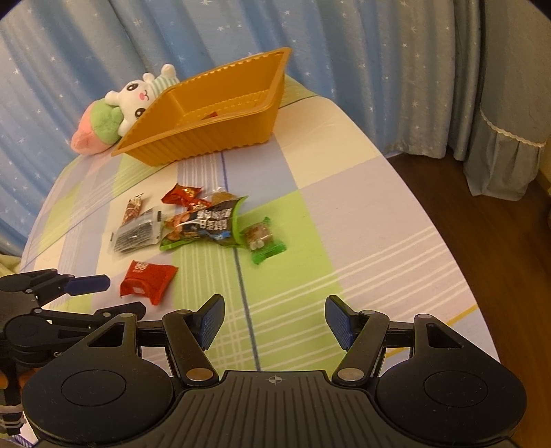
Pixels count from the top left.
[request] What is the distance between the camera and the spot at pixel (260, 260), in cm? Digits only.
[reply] 22.3
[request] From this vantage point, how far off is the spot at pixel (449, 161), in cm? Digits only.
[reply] 110.7
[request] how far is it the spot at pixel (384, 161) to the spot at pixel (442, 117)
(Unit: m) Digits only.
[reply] 1.064
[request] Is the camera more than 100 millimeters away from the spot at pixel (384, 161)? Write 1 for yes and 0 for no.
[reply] 1
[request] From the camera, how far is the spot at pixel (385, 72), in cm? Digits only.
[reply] 81.4
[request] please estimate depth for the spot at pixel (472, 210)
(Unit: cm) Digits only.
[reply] 94.1
